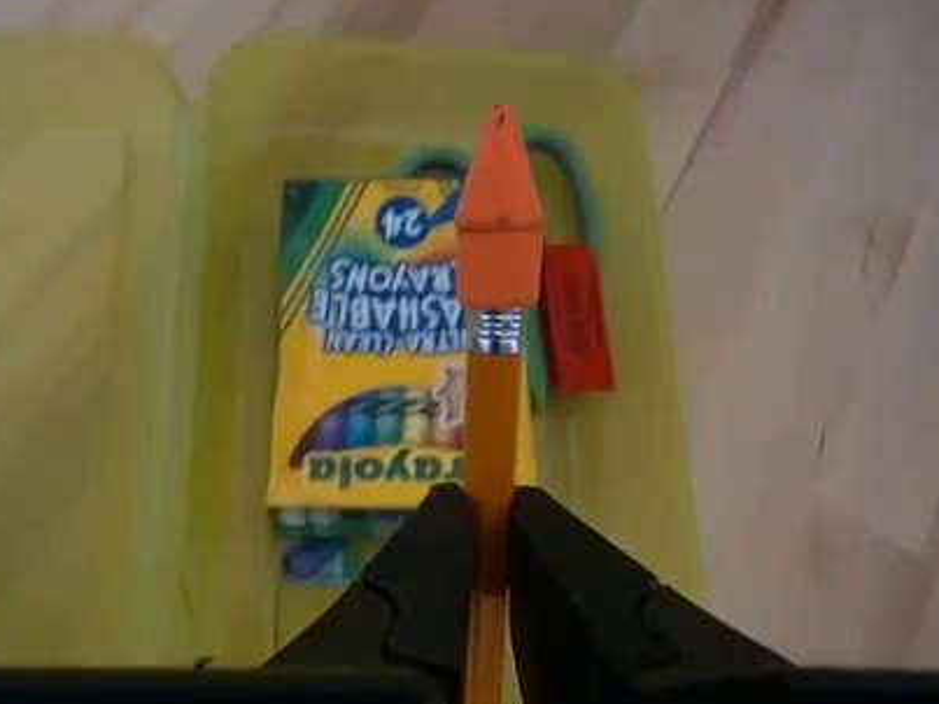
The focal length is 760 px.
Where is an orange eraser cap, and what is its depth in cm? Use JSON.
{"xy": [502, 196], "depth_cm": 9.2}
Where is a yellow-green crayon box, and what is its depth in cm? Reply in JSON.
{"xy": [380, 346], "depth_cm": 21.0}
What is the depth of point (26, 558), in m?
0.209
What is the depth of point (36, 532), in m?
0.211
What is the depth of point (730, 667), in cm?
5.8
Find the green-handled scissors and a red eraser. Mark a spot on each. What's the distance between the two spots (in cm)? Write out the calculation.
Green-handled scissors: at (572, 173), depth: about 26.6 cm
Red eraser: at (576, 318), depth: about 23.4 cm
Difference in the image plane: about 5.5 cm
Depth difference = 26.6 - 23.4 = 3.2 cm
Straight-line distance = sqrt(difference in the image plane^2 + depth difference^2) = sqrt(5.5^2 + 3.2^2) = 6.4 cm
